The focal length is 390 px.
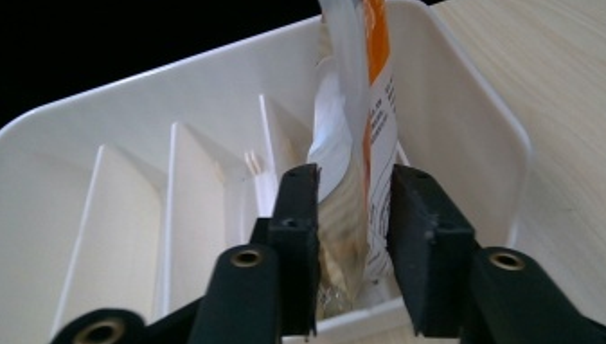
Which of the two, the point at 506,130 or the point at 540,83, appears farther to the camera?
the point at 540,83

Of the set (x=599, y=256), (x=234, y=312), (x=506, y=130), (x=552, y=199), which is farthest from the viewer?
(x=552, y=199)

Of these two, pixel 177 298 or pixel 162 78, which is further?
pixel 162 78

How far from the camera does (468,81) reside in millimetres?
167

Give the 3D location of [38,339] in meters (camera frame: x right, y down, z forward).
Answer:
(-0.130, 0.082, 0.196)

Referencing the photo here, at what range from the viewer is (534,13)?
0.311 metres

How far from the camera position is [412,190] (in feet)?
0.289

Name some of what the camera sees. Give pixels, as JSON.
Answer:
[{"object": "pouch", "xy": [358, 114]}]

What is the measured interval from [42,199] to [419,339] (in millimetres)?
222

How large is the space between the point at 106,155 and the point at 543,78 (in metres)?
0.293

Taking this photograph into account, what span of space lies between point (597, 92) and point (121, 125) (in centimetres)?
30.1

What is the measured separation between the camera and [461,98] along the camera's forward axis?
0.177 metres

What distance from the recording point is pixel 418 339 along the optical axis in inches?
7.26

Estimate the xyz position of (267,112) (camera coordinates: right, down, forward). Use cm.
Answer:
(-2.0, -3.4, 22.4)

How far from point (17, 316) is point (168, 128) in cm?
12.1

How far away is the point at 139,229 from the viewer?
0.804 feet

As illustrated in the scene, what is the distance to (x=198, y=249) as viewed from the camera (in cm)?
21.7

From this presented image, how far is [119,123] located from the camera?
235 millimetres
